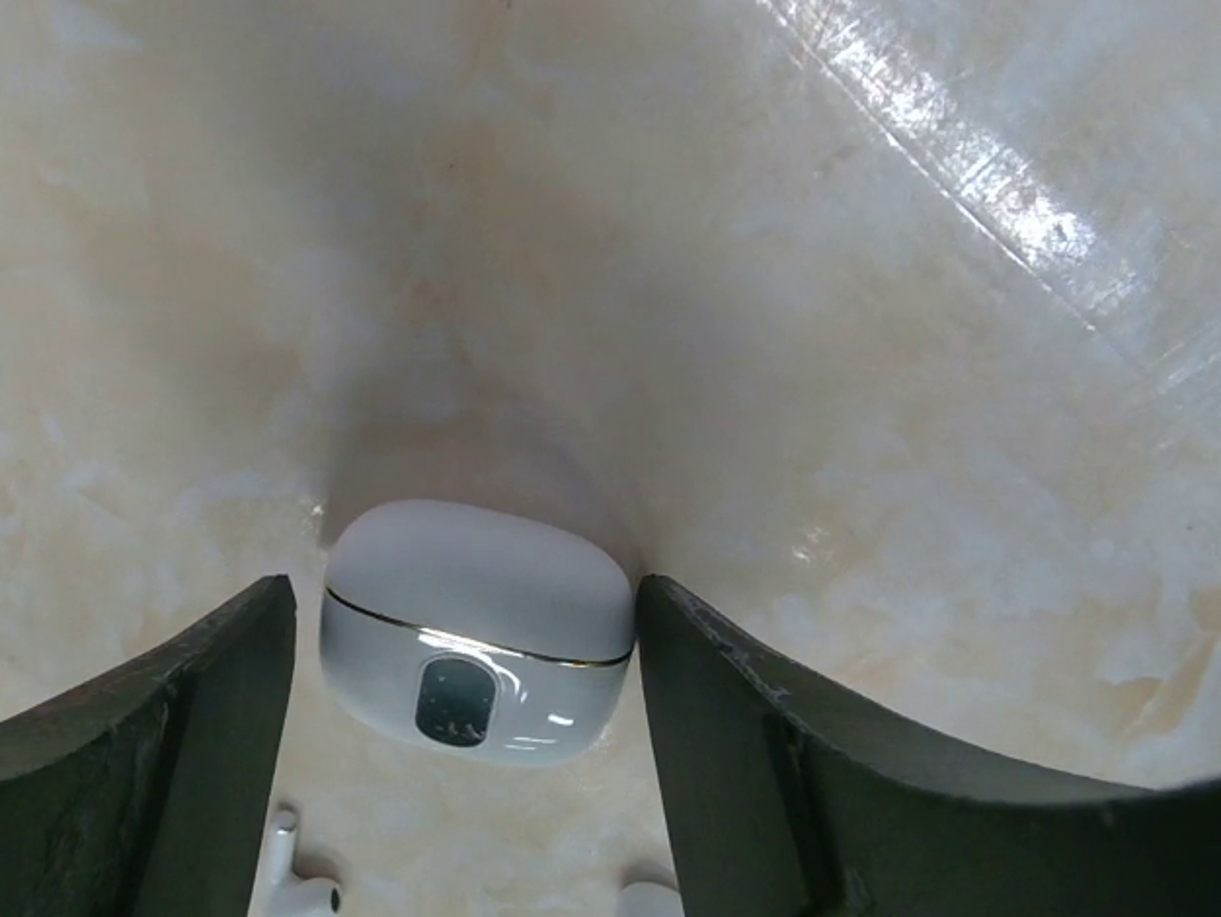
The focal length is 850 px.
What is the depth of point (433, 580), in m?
0.13
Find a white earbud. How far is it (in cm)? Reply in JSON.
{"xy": [301, 896], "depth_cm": 19.4}
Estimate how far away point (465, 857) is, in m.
0.19
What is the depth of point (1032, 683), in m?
0.15
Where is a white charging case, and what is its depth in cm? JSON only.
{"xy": [478, 603], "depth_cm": 13.3}
